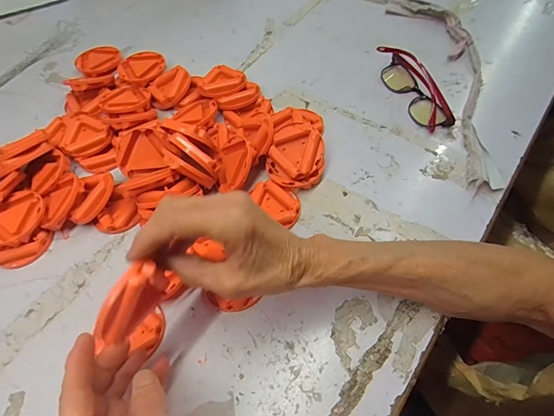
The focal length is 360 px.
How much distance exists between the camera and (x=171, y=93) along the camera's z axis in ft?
1.576

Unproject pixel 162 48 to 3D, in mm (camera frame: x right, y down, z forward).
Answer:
(-176, -247, 581)

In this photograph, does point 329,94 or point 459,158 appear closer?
point 459,158

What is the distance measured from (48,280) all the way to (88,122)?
0.673 feet

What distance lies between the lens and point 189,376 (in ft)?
1.009

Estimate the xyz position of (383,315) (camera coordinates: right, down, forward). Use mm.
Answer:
(96, 96, 313)

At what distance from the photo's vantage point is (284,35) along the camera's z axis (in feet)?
1.851

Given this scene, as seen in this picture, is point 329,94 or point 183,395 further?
point 329,94

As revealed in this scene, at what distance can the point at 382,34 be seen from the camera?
1.753 feet

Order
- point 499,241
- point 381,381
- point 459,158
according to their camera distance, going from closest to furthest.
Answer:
point 381,381 < point 459,158 < point 499,241

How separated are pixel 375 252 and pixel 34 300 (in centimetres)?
33.5

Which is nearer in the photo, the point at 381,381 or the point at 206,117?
the point at 381,381

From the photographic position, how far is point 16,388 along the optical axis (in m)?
0.325

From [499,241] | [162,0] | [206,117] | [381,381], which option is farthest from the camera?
[162,0]

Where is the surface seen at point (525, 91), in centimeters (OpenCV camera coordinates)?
(39.4, -18.5, 55.2)

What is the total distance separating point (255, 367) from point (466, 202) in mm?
265

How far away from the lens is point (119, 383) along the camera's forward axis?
0.280m

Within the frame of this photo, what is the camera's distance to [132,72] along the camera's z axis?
0.519 metres

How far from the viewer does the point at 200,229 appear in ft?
0.738

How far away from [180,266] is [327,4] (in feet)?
1.726

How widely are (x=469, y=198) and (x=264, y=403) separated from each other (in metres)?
0.282

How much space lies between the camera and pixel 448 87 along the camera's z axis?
46.2 cm

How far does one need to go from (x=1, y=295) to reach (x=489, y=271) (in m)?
0.458
